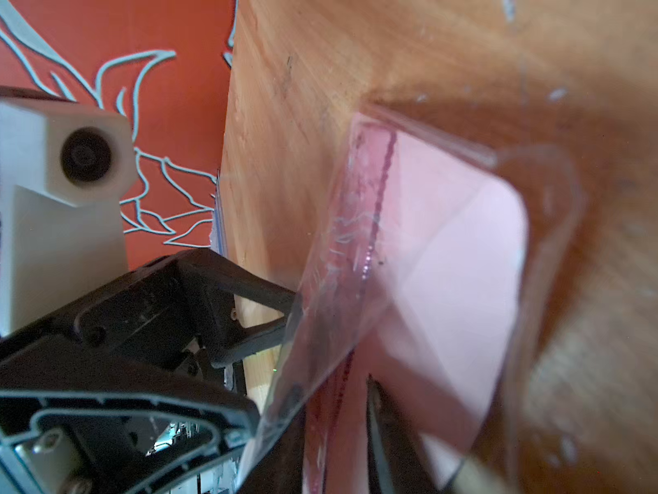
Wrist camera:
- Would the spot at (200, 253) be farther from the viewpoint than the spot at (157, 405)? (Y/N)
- Y
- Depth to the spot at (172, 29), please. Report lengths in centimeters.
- roughly 35.1cm
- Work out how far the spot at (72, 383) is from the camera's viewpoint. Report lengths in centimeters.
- roughly 8.4cm
